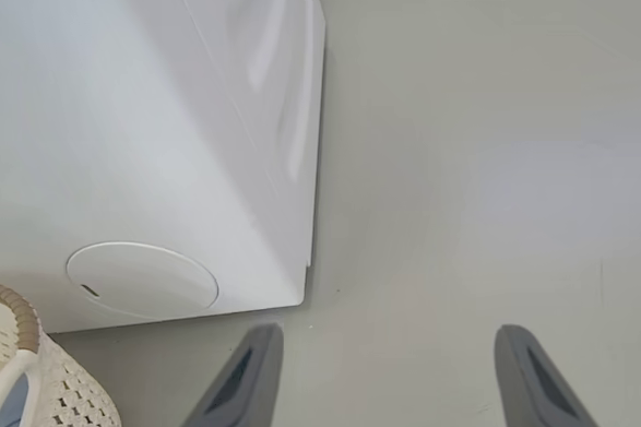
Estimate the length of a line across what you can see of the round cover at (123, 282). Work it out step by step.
True span ≈ 10.3 cm
Edge pixels: (70, 282), (217, 282)
Span in the image = 217 − 70 = 147 px
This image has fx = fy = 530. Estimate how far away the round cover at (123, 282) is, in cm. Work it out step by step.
Distance from the camera = focal length × true span / span in the image = 530 × 10.3 / 147 = 37.1 cm
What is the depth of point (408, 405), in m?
0.364
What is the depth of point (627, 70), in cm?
49.5
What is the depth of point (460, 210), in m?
0.448
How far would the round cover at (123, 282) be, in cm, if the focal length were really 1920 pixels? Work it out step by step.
Distance from the camera = focal length × true span / span in the image = 1920 × 10.3 / 147 = 134.5 cm
